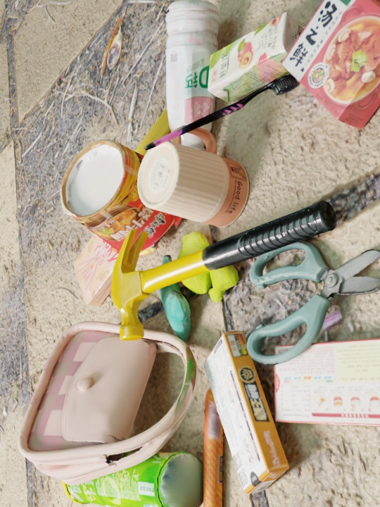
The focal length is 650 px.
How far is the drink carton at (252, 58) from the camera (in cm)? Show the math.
Edges: (208, 82), (297, 31)
Real size across the line of sight ≈ 11.9 cm
Size in the image = √((297 - 208)² + (82 - 31)²) = 103 px
Distance from the camera = focal length · real size / size in the image = 650 · 11.9 / 103 = 75.1 cm
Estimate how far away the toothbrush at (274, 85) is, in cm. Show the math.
Edges: (146, 146), (297, 80)
Real size across the line of sight ≈ 18.2 cm
Size in the image = √((297 - 146)² + (146 - 80)²) = 165 px
Distance from the camera = focal length · real size / size in the image = 650 · 18.2 / 165 = 71.7 cm
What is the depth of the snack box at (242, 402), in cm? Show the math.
Edges: (219, 338), (269, 486)
Real size across the line of sight ≈ 16.4 cm
Size in the image = √((269 - 219)² + (486 - 338)²) = 156 px
Distance from the camera = focal length · real size / size in the image = 650 · 16.4 / 156 = 68.3 cm
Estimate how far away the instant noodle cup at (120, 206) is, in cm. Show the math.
Edges: (78, 154), (154, 244)
Real size across the line of sight ≈ 15.4 cm
Size in the image = √((154 - 78)² + (244 - 154)²) = 118 px
Distance from the camera = focal length · real size / size in the image = 650 · 15.4 / 118 = 84.8 cm
